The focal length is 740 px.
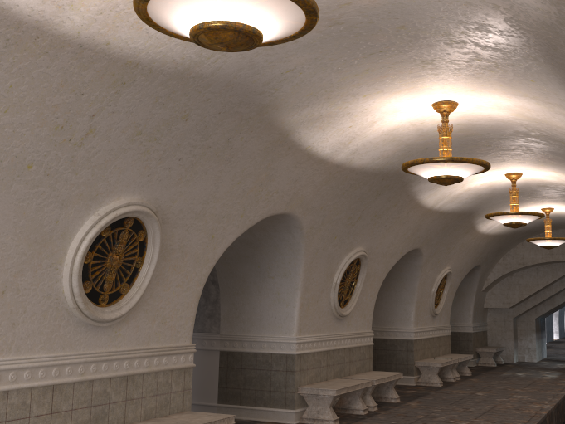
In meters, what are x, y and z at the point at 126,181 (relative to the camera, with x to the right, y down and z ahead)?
(-1.41, -0.28, 6.76)

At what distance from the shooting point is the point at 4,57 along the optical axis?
4970 mm

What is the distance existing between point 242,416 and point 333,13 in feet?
23.2

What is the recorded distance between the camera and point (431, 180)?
27.1 ft

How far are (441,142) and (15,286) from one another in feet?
15.5

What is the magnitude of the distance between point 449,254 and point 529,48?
11.7 metres

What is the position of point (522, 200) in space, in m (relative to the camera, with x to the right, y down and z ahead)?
(5.16, -0.25, 15.57)

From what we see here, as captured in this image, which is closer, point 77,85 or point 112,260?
point 77,85

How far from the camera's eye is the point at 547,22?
4.87 meters

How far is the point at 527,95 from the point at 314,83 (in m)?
2.22

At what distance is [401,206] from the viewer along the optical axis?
40.7ft

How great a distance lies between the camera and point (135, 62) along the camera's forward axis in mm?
5731

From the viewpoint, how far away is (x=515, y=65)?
21.0ft

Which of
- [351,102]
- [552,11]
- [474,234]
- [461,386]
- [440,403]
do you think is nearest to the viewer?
[552,11]

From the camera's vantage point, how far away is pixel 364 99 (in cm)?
795

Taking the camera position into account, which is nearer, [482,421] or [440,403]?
[482,421]

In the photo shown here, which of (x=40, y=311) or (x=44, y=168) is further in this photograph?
(x=40, y=311)

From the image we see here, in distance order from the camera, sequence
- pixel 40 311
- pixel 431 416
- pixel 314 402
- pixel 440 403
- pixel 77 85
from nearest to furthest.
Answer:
pixel 77 85
pixel 40 311
pixel 314 402
pixel 431 416
pixel 440 403

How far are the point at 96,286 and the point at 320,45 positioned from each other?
3.24 m

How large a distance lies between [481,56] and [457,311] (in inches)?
639

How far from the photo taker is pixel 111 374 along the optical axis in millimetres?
7206

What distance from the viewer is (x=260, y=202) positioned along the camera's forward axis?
8854 millimetres

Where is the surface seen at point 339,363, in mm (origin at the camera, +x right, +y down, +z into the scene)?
(958, 2520, 12326)
